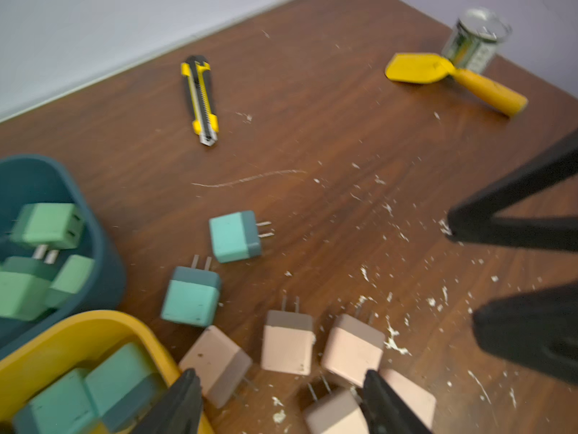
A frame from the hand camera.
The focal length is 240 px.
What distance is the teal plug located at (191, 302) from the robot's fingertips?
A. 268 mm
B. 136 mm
B
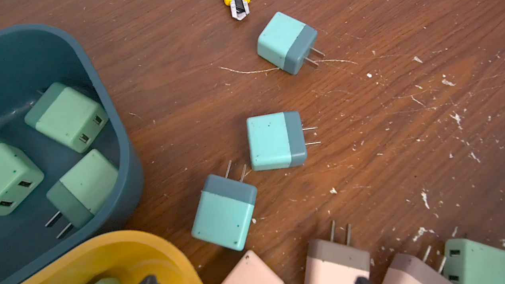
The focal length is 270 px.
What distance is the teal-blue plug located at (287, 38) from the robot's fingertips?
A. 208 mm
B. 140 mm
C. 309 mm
A
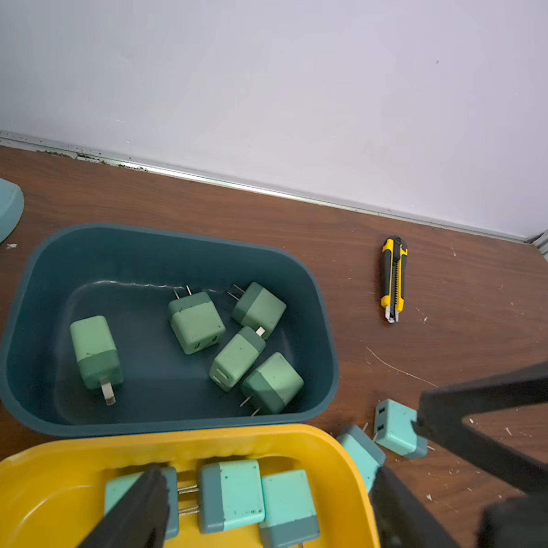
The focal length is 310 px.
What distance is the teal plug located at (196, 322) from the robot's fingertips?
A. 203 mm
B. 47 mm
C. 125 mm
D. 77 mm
A
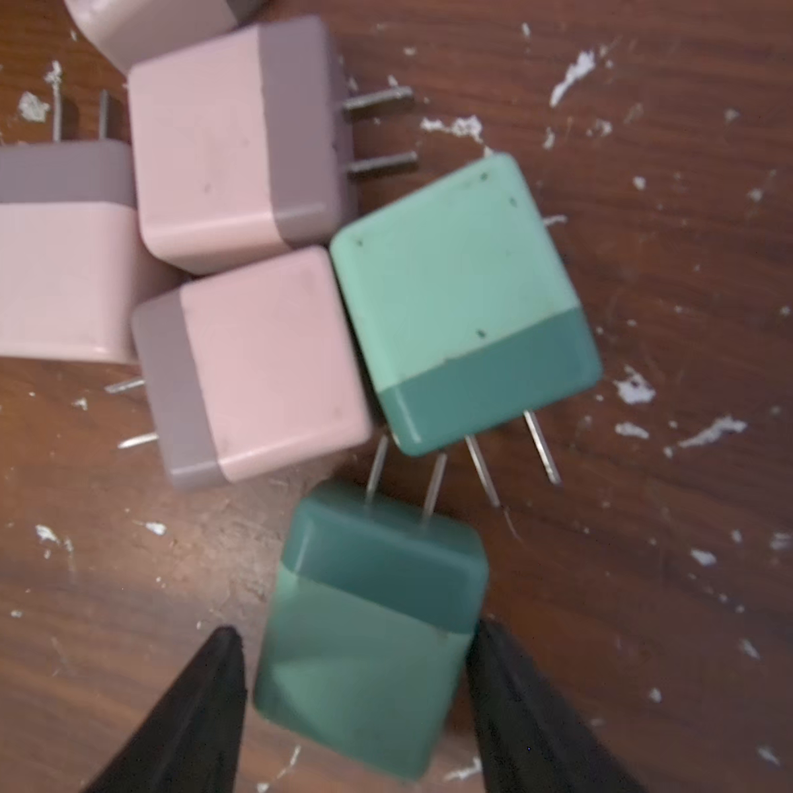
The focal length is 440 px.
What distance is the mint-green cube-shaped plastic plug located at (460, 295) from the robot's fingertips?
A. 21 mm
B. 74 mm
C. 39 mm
B
